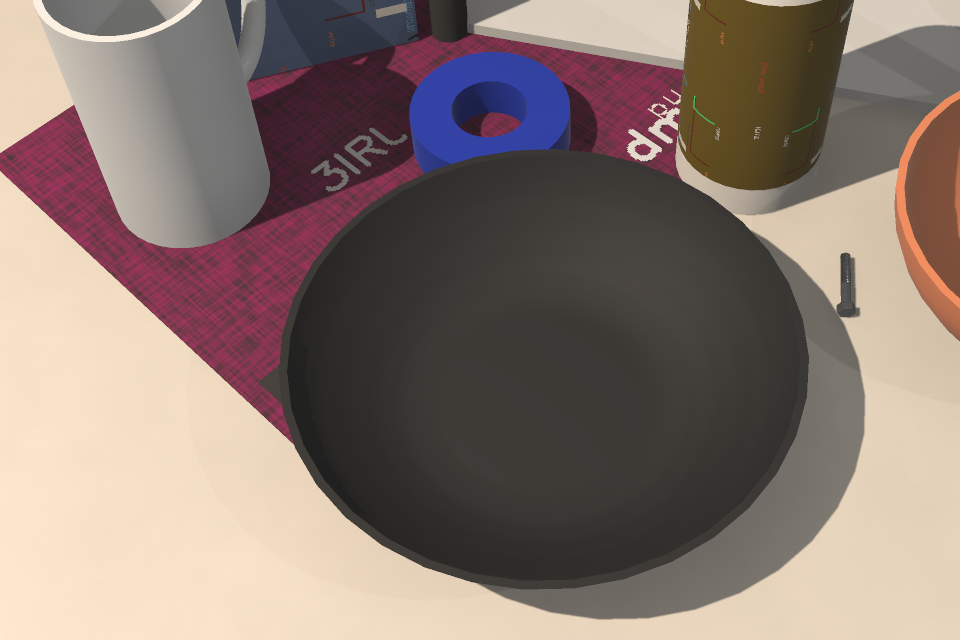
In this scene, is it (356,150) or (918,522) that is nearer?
(918,522)

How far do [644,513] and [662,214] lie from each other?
0.120 m

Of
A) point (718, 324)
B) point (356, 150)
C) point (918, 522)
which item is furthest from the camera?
point (356, 150)

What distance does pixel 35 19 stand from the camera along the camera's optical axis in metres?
0.666

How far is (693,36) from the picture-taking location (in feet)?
1.720

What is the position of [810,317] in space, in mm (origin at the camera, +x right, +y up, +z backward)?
(127, 1, -545)

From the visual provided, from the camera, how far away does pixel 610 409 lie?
52.0 centimetres

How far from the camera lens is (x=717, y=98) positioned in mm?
531

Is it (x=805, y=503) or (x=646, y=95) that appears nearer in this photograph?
(x=805, y=503)

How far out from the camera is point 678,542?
458 millimetres

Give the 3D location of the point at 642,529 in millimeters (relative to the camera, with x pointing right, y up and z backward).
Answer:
(55, -71, -480)

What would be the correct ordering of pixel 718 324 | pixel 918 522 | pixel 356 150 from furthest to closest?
1. pixel 356 150
2. pixel 718 324
3. pixel 918 522

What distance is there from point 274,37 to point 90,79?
5.05 inches

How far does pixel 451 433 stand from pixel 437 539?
0.174ft

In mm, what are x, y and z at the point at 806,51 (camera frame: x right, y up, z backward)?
(116, 95, -504)

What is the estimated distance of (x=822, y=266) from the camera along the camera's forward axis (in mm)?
559

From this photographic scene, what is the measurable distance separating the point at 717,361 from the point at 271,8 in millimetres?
245

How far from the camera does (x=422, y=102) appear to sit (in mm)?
595

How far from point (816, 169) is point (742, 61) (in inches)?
3.41

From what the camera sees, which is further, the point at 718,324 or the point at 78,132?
the point at 78,132

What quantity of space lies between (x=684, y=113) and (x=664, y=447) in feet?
0.452

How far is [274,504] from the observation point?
510mm

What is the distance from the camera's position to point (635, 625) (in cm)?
47.6
